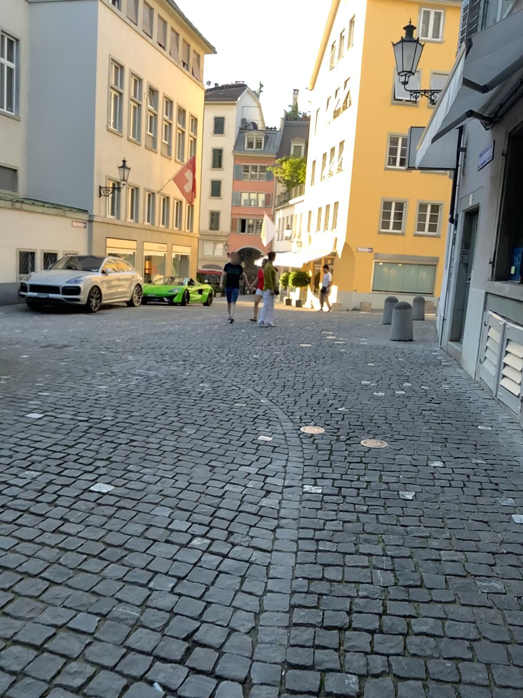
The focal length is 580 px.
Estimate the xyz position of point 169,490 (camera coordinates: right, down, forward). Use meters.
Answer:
(-0.49, 0.80, 3.13)

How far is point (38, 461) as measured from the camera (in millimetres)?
3379

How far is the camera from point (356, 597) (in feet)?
7.34

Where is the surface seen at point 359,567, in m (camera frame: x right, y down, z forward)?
(0.42, 0.95, 2.46)

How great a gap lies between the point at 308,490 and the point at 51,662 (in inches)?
68.7

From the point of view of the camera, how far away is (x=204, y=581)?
2.30 m

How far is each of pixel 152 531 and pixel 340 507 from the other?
3.28 ft

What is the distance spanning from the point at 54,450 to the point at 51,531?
108 cm

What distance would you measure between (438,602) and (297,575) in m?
0.56

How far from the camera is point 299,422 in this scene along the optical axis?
4605mm

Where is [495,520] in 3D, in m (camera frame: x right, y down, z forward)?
(1.17, 0.89, 2.89)

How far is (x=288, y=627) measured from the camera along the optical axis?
2043 millimetres

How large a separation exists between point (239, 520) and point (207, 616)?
2.56 ft

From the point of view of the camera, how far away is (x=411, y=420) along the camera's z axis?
4.72 meters

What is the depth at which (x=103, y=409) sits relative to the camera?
4609mm

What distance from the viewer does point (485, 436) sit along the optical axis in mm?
4301

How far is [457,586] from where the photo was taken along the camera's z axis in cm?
231
